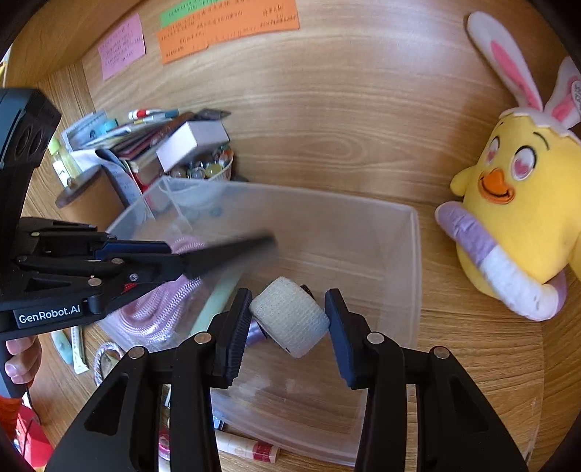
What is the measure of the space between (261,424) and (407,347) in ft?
0.379

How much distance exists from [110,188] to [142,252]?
19.9cm

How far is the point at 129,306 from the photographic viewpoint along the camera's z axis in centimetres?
16.1

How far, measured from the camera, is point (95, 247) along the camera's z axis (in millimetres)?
109

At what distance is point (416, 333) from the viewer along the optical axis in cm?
8.8

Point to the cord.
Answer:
[159,308]

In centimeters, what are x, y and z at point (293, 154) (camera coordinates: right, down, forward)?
(0.4, -10.6, 28.4)

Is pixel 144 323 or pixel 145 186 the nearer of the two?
pixel 144 323

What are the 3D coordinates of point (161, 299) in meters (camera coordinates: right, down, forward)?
(-0.115, 0.056, 0.171)

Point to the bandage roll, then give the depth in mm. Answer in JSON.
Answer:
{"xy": [291, 316], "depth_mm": 97}

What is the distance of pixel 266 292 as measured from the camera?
10.8 cm

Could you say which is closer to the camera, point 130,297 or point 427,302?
point 130,297

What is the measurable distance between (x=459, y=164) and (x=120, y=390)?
33.9cm

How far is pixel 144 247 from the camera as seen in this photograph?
0.136 metres

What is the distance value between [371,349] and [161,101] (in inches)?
15.90

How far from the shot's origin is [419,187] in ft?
0.835

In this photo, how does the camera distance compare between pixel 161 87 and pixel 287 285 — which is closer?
pixel 287 285

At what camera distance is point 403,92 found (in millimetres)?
183

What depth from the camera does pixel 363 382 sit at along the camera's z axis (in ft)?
0.206

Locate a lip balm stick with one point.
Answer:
(247, 448)
